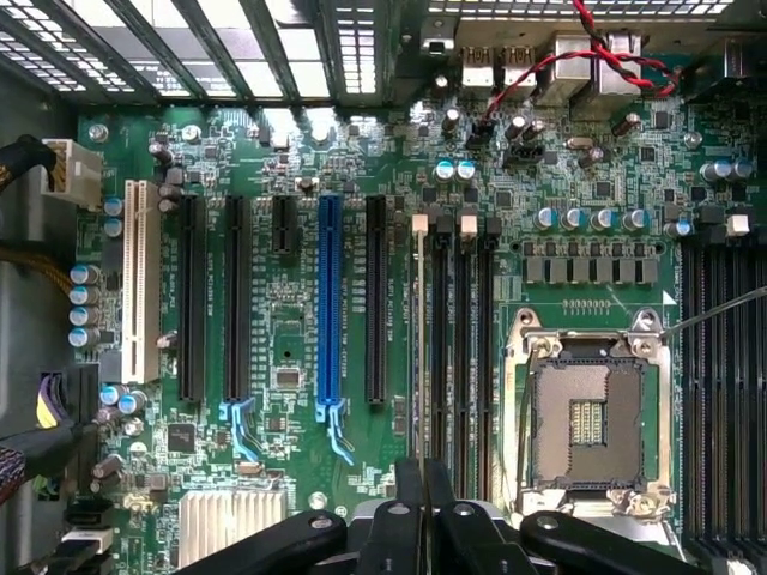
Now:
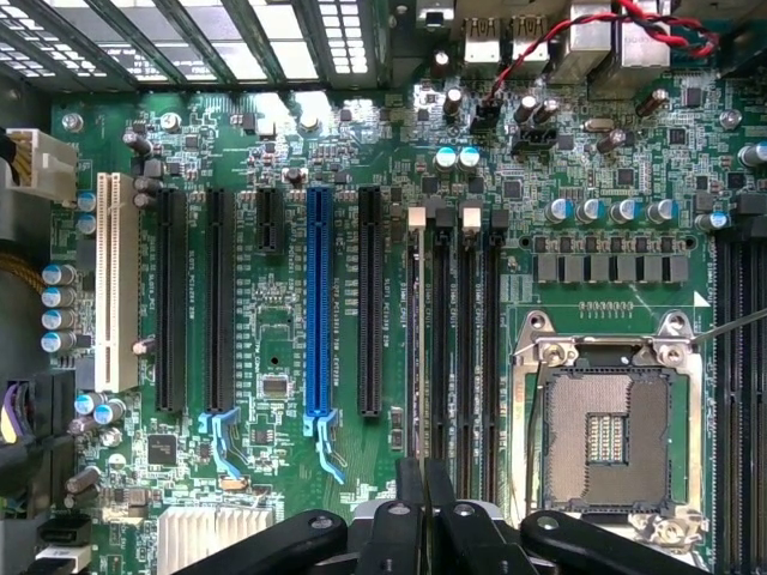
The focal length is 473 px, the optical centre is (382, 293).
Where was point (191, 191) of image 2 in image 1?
[210, 197]
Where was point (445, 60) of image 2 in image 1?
[444, 83]
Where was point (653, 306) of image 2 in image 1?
[627, 304]
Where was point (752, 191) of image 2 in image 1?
[711, 203]
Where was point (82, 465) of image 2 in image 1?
[104, 453]
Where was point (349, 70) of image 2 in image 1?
[358, 90]
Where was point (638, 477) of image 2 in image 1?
[615, 456]
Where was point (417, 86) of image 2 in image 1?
[418, 105]
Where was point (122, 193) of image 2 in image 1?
[148, 199]
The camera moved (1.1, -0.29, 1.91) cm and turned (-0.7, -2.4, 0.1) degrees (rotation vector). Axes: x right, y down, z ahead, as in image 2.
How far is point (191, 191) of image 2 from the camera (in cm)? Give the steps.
In image 1: (210, 197)
Lens distortion: small
With the camera's turn undone = (210, 197) rotated by (0.7, 2.4, -0.1) degrees = (232, 193)
Parallax in x = 232 − 191 = 41 px
Pixels from centre = 232 − 382 = -150 px
Depth = (focal length × move right − pixels from centre × move ahead) / parallax = (473 × 1.1 − (-150) × 1.91) / 41 = (520.3 − (-286.5)) / 41 = 806.8 / 41 = 19.7 cm
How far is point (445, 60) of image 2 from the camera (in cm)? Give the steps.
In image 1: (444, 83)
Lens distortion: small
With the camera's turn undone = (444, 83) rotated by (0.7, 2.4, -0.1) degrees = (464, 75)
Parallax in x = 464 − 445 = 19 px
Pixels from centre = 464 − 382 = 82 px
Depth = (focal length × move right − pixels from centre × move ahead) / parallax = (473 × 1.1 − 82 × 1.91) / 19 = (520.3 − 156.62) / 19 = 363.68 / 19 = 19.1 cm
